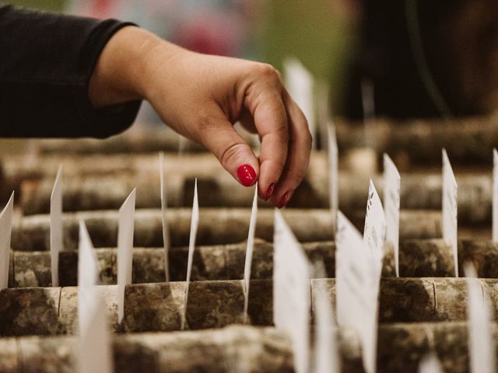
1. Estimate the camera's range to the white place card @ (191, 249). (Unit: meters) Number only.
0.589
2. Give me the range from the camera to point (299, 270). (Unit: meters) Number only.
0.516
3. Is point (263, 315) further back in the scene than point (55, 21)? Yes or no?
no
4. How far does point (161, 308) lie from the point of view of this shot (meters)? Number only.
0.591
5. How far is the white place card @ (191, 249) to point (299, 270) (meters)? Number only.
0.097
